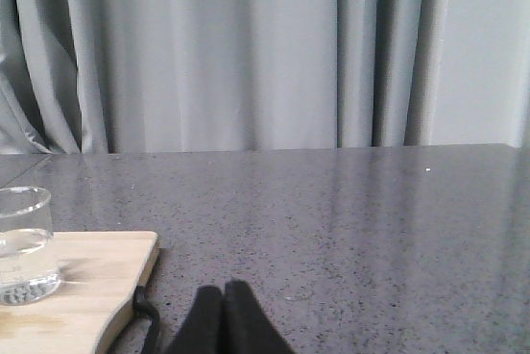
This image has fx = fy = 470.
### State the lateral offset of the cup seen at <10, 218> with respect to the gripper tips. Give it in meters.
0.12 to the left

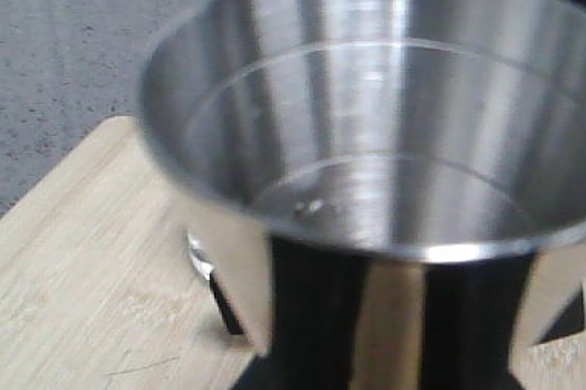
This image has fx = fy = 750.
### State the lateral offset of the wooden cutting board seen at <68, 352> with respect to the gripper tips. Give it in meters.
0.09 to the left

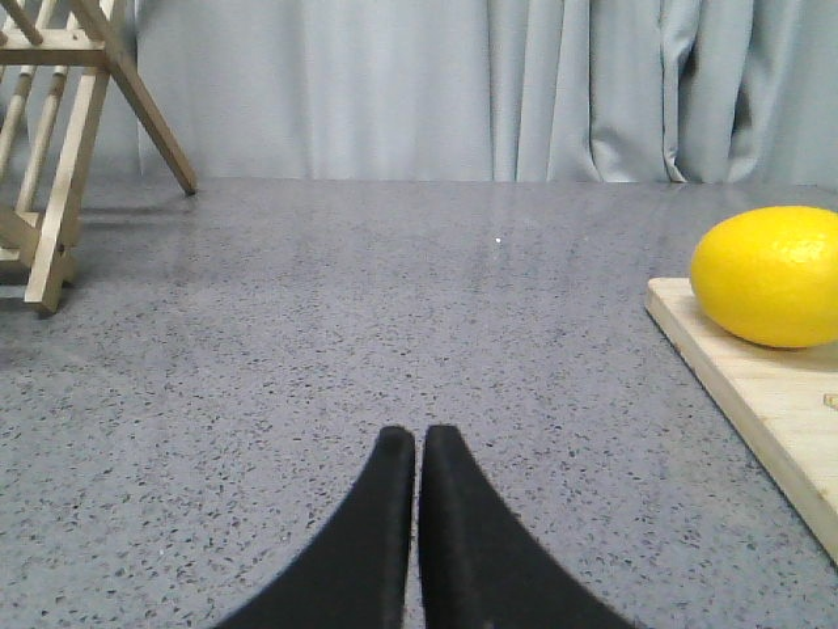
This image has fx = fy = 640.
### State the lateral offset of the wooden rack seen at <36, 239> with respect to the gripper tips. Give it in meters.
0.22 to the left

